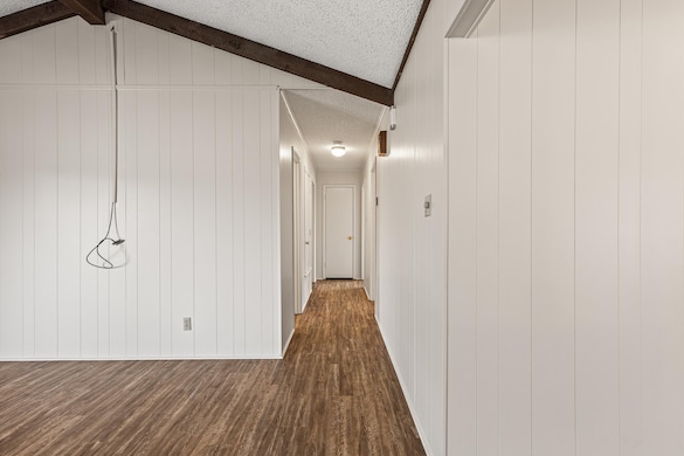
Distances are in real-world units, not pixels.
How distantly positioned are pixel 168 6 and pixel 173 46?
375 mm

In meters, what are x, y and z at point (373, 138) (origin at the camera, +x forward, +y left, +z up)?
(5.13, -0.40, 1.13)

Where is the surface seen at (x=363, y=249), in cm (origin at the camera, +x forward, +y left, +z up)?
(774, -41, -41)

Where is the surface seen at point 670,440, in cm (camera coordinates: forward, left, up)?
(171, -140, -90)

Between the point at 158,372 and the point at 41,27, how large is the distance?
9.83 ft

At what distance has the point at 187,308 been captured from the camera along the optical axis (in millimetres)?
3464

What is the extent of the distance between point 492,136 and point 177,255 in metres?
2.75

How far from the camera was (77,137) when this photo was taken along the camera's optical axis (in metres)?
3.44

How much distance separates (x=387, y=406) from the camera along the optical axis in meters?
2.52

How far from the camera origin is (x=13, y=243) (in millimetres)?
3442

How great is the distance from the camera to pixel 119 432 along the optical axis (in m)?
2.25

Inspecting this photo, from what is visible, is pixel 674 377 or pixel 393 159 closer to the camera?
pixel 674 377

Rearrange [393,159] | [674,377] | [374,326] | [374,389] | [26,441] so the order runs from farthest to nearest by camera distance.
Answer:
[374,326] → [393,159] → [374,389] → [26,441] → [674,377]

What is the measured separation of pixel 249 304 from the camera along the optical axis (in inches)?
137

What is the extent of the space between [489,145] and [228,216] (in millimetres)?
2382

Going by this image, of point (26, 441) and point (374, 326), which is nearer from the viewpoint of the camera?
point (26, 441)

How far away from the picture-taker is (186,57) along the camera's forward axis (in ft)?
11.3

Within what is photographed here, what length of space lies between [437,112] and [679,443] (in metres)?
1.75

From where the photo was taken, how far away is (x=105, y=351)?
346cm

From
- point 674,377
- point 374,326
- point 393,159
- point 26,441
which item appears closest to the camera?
point 674,377

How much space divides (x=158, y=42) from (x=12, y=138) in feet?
4.77

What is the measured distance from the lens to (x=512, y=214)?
1691mm

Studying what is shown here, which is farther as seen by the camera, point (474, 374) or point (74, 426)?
point (74, 426)
